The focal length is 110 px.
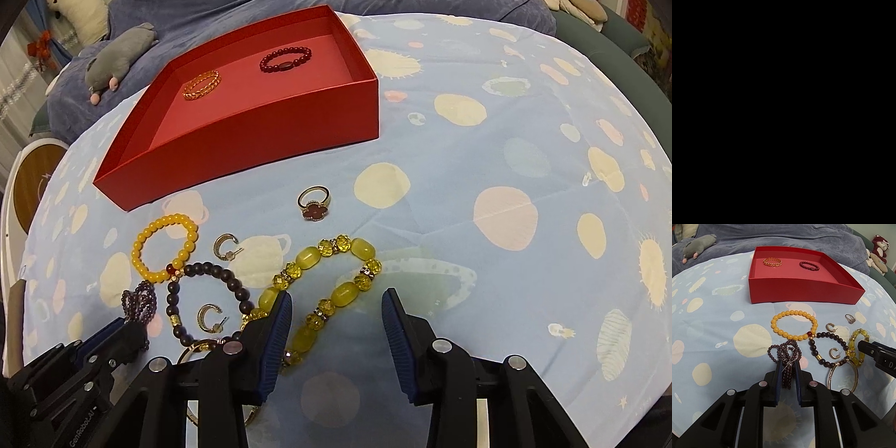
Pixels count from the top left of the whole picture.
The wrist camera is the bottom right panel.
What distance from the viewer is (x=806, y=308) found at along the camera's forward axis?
180 mm

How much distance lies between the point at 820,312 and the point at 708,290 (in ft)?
0.82

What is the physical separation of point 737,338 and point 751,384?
0.218 feet

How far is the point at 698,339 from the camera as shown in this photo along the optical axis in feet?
0.42

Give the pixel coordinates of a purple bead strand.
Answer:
(786, 353)

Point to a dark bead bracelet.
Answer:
[827,348]

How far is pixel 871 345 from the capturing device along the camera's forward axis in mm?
116

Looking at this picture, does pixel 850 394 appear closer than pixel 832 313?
Yes

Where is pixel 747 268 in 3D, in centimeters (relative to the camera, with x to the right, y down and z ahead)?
(-10.3, -19.0, 24.1)

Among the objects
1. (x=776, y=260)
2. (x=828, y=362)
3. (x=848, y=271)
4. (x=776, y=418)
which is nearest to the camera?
(x=776, y=418)

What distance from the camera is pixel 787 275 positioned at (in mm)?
235

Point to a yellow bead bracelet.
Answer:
[794,324]

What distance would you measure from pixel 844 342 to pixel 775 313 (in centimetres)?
12.2

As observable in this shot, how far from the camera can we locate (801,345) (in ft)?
0.48

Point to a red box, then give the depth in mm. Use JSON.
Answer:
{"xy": [805, 291], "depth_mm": 165}

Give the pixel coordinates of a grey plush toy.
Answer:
(698, 246)

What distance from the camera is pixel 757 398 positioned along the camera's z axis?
6.0 centimetres

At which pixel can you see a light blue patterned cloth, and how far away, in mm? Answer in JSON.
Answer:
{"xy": [710, 327], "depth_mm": 141}

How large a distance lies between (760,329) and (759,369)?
5.8cm

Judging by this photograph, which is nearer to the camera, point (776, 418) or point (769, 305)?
point (776, 418)

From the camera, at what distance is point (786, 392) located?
112 mm

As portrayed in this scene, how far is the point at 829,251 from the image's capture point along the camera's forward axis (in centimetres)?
67.9

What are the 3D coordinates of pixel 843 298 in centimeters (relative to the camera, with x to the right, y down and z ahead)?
(12.6, -8.1, 18.9)
